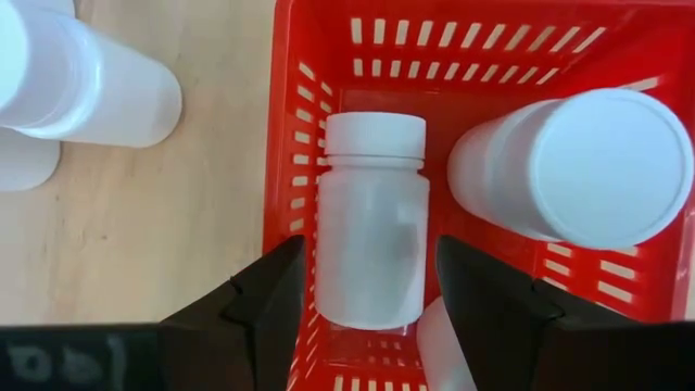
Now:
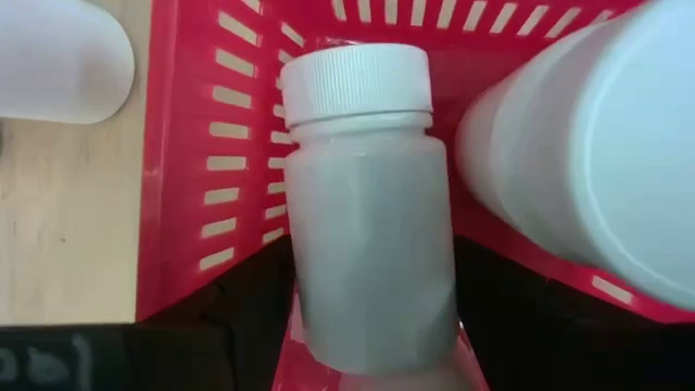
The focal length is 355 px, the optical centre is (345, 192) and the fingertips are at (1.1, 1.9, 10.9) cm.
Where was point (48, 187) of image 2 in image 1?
[97, 194]
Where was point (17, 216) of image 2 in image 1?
[66, 215]
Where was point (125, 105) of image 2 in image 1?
[172, 134]
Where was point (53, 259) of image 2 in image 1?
[94, 254]
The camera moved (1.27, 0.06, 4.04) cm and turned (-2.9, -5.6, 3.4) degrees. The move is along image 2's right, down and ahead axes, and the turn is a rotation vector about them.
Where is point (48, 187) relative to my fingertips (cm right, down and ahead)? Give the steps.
Same point in image 1: (97, 194)
Lens distortion: small
Without the rotation = (97, 194) rotated by (2.9, 5.6, -3.4) degrees = (145, 189)
Shift in x = 145 - 48 = 97 px
Pixels from centre = 145 - 345 = -200 px
Depth = (focal length * move right - pixels from centre * move ahead) / shift = (355 * 1.27 - (-200) * 4.04) / 97 = (450.85 - (-808)) / 97 = 1258.85 / 97 = 13.0 cm
Right of the camera = (x - centre x) * depth / focal length = (48 - 345) * 13.0 / 355 = -10.9 cm
Down from the camera = (y - centre y) * depth / focal length = (187 - 192) * 13.0 / 355 = -0.2 cm
Offset = (right, down, depth) - fingertips = (-10.9, -0.2, 13.0) - (1.1, 1.9, 10.9) = (-12.0, -2.1, 2.1) cm
Would the fingertips close on that exact spot? no
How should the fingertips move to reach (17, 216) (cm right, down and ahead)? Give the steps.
Same point in image 1: (66, 215)
Lens distortion: small
Without the rotation = (66, 215) rotated by (2.9, 5.6, -3.4) degrees = (120, 210)
Shift in x = 120 - 17 = 103 px
Pixels from centre = 120 - 345 = -225 px
Depth = (focal length * move right - pixels from centre * move ahead) / shift = (355 * 1.27 - (-225) * 4.04) / 103 = (450.85 - (-909)) / 103 = 1359.85 / 103 = 13.2 cm
Right of the camera ≈ -12.4 cm
Down from the camera ≈ 0.9 cm
Offset = (right, down, depth) - fingertips = (-12.4, 0.9, 13.2) - (1.1, 1.9, 10.9) = (-13.5, -1.0, 2.3) cm
Would the fingertips close on that exact spot? no
